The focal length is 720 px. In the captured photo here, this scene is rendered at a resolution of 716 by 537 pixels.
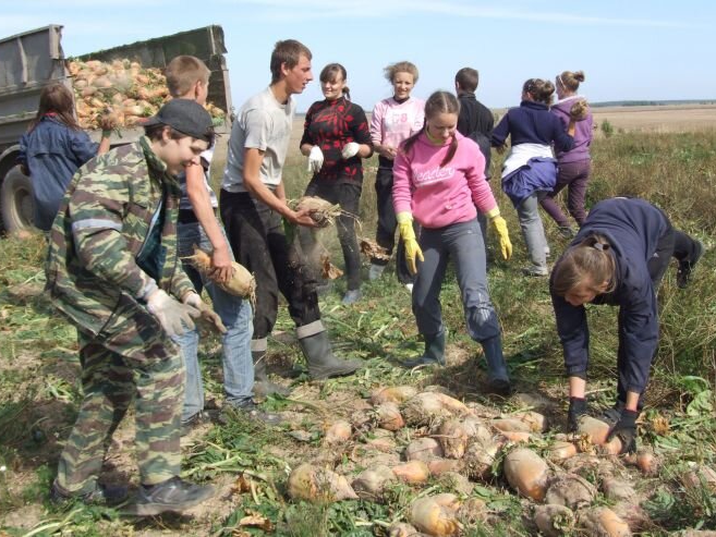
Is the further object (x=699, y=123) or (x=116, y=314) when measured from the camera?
(x=699, y=123)

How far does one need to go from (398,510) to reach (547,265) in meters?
4.37

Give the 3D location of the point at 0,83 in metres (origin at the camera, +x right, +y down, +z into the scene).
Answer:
(-4.09, -2.12, 8.24)

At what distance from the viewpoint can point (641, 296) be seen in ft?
10.8

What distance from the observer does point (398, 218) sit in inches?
170

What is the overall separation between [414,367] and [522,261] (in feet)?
9.19

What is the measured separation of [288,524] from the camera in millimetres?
2799

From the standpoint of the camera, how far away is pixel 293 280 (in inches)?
168

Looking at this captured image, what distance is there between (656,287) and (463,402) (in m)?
1.29

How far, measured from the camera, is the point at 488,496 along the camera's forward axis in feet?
9.93

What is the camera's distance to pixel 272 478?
3208 millimetres

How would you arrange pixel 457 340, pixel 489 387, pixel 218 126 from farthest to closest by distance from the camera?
pixel 218 126
pixel 457 340
pixel 489 387

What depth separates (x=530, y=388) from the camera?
418cm

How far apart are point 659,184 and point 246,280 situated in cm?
627

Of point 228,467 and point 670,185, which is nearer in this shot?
point 228,467

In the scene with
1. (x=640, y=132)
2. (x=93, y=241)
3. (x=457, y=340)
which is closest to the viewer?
(x=93, y=241)

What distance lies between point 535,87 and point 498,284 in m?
1.87

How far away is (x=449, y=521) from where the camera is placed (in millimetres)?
2749

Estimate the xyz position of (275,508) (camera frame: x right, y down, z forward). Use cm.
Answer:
(-35, 100, 300)

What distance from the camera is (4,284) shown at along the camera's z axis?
6970 millimetres

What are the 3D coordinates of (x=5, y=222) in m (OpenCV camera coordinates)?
(-4.23, -0.55, 8.67)

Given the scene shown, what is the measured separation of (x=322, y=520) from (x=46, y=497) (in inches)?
50.4

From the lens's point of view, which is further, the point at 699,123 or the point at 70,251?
the point at 699,123
